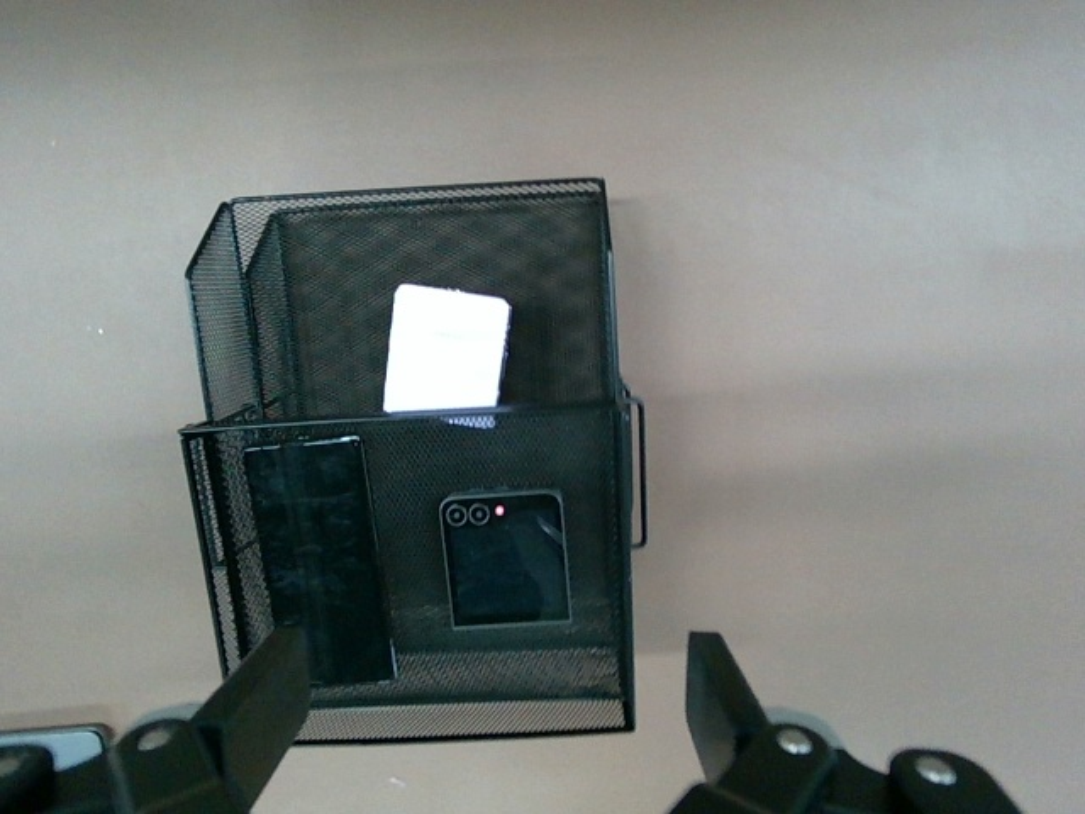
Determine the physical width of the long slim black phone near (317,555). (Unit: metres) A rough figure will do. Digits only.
0.07

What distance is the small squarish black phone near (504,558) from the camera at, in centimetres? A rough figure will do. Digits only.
39

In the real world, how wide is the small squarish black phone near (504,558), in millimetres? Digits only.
70

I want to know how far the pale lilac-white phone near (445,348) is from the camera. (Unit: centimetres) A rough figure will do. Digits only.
43

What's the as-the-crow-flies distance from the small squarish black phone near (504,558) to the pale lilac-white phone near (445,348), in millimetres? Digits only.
143

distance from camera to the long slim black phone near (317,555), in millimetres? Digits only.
390

